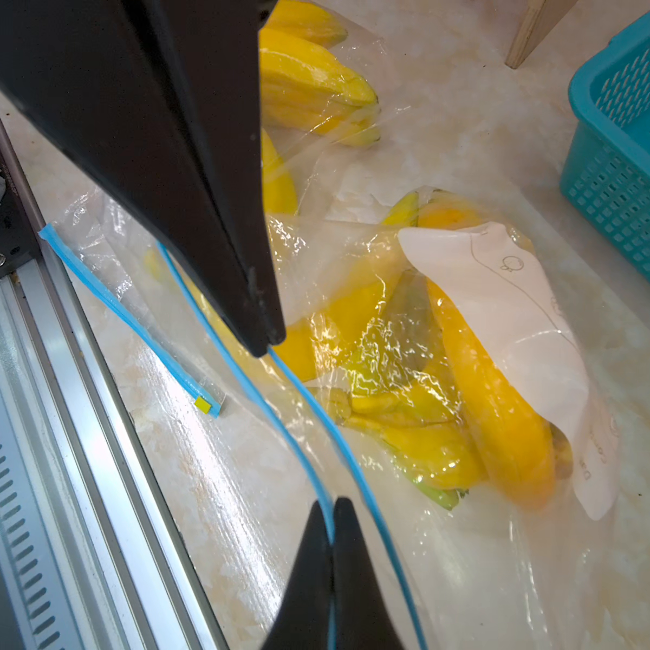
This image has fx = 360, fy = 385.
If this photo is mirrored horizontally, which side of the banana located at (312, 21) will the blue zip strip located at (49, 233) be on, left or right? right
If this photo were flipped left-to-right, on which side would the blue zip strip appear, left or right? right
